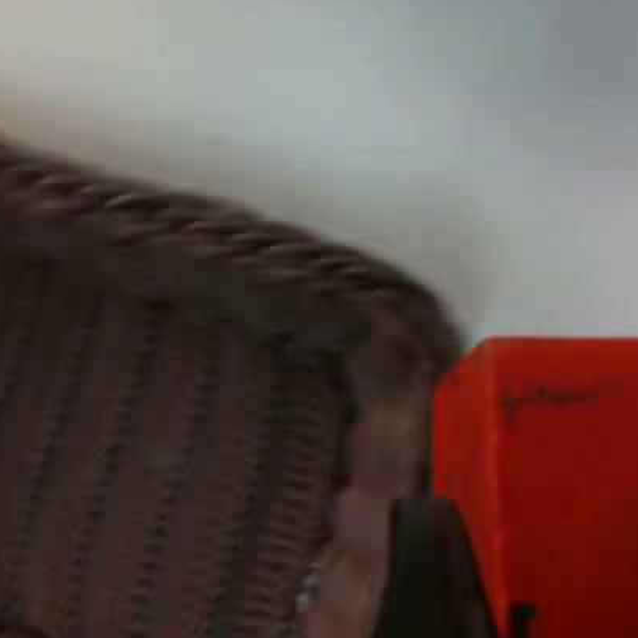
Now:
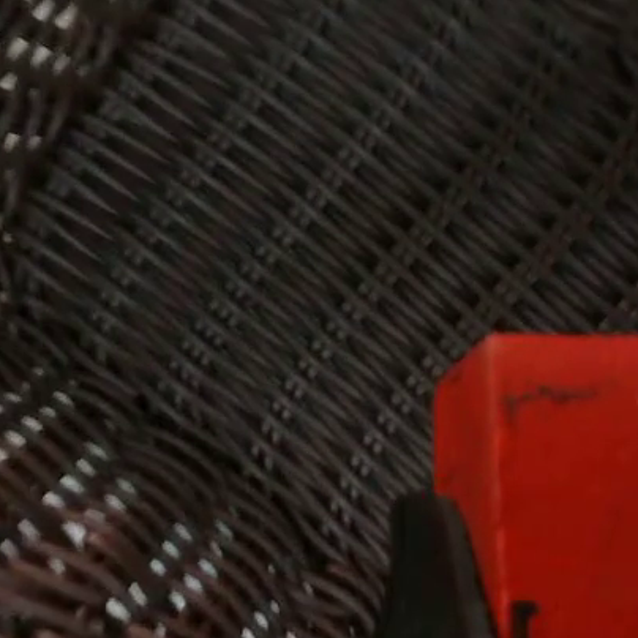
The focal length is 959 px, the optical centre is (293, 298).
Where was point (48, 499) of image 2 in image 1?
out of view
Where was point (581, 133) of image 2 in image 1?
[6, 289]
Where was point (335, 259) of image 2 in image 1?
out of view
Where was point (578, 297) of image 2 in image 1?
[38, 381]
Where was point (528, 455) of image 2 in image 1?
moved
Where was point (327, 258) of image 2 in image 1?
out of view
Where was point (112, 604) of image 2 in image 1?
out of view
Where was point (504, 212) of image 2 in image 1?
out of view
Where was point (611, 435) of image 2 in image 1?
moved
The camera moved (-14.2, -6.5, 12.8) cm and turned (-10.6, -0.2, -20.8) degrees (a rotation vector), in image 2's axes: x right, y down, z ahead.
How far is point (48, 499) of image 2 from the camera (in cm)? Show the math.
Same point in image 1: out of view, so can't triangulate
Depth ≈ 19.7 cm
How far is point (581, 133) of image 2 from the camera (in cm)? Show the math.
Same point in image 1: (6, 289)
Lens distortion: small
With the camera's turn undone = (6, 289) rotated by (10.6, 0.2, 20.8) degrees = (56, 8)
Shift in x = 56 − 581 = -525 px
Pixels from centre = 56 − 293 = -237 px
Depth = (focal length × move right − pixels from centre × move ahead) ÷ shift = (959 × (-14.2) − (-237) × 12.8) ÷ (-525) = (-13617.8 − (-3033.6)) ÷ (-525) = -10584.2 ÷ (-525) = 20.2 cm
